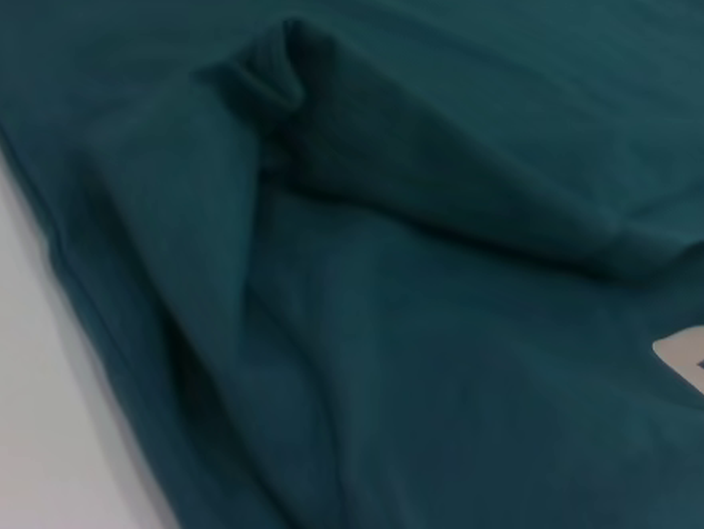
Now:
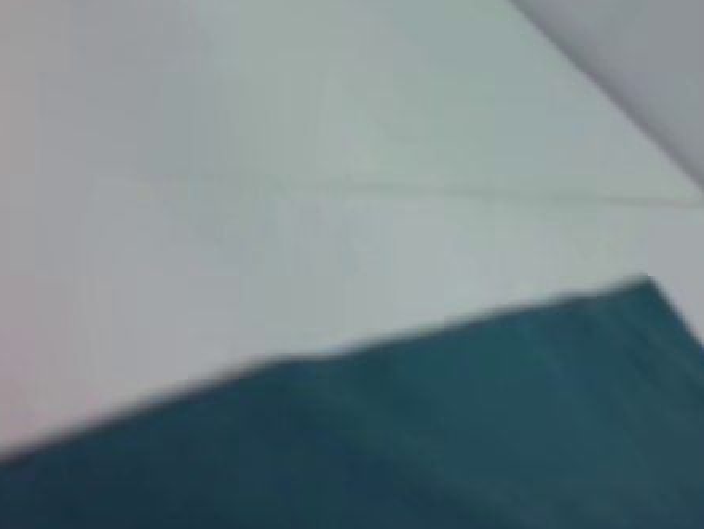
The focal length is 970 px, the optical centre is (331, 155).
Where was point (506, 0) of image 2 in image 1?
out of view
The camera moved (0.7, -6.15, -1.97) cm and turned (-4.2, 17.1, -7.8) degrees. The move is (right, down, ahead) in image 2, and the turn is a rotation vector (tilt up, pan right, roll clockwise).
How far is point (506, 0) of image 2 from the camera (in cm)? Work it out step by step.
Match in image 1: out of view, so can't triangulate
Estimated depth ≈ 105.1 cm
